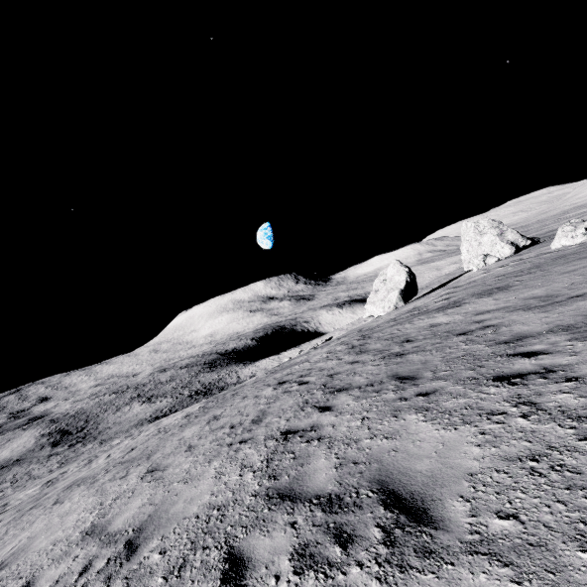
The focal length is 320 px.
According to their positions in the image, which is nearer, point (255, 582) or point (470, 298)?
point (255, 582)

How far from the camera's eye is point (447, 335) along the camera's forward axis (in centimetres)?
965

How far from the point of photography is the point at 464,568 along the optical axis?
98.4 inches

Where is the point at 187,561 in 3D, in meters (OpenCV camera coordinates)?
(-1.28, 3.24, 3.79)

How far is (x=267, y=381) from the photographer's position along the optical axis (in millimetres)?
16393

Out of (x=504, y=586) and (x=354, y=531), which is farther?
(x=354, y=531)

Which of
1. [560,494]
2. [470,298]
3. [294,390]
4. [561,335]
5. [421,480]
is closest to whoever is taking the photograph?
[560,494]

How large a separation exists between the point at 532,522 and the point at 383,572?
4.30ft

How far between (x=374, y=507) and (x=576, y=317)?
20.8 ft

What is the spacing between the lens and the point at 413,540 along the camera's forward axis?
2.92m

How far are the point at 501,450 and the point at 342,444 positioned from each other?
232cm

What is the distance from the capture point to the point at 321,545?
3.26 metres

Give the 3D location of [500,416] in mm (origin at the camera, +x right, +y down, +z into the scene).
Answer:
(2746, 1655, 4302)

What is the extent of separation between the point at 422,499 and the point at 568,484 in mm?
1283

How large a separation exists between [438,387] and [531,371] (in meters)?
1.46

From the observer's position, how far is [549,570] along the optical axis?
2.27 m

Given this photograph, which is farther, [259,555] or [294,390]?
[294,390]

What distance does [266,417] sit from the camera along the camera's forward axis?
8.54 m

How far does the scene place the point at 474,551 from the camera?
8.55ft

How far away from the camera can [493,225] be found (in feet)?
121

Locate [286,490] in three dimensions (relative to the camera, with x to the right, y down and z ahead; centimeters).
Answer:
(-11, 282, 453)

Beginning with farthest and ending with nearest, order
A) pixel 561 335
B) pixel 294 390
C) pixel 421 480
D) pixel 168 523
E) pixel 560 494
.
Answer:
pixel 294 390, pixel 561 335, pixel 168 523, pixel 421 480, pixel 560 494

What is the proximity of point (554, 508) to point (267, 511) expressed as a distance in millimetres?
3135
